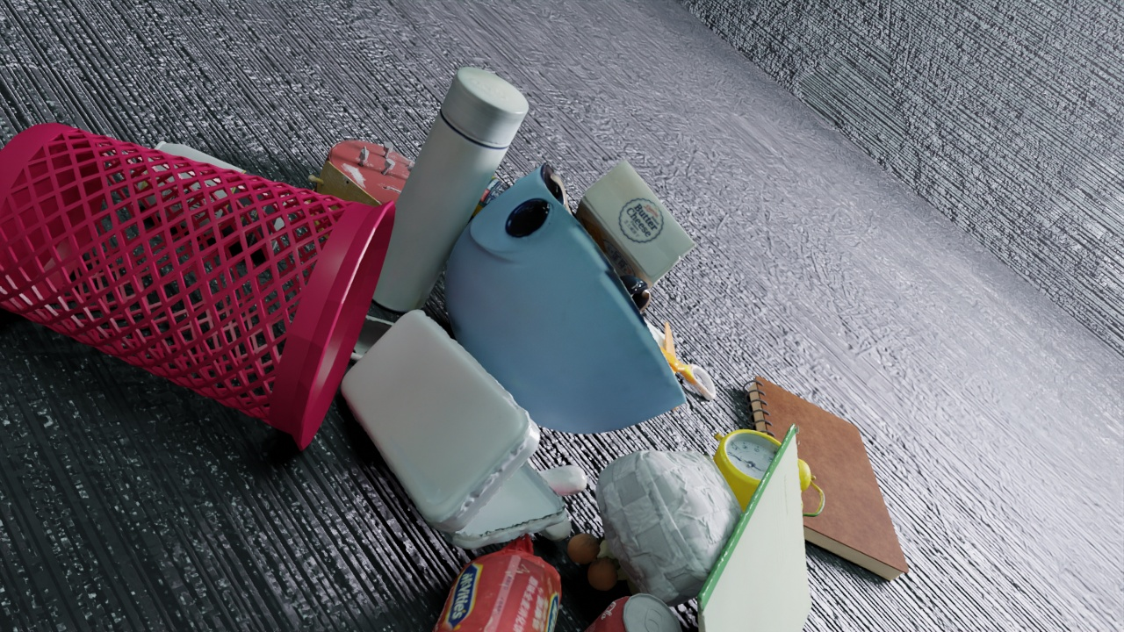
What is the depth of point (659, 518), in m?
0.55
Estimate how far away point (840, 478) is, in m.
0.88
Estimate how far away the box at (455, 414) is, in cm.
59.2
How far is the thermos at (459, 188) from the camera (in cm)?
71.4
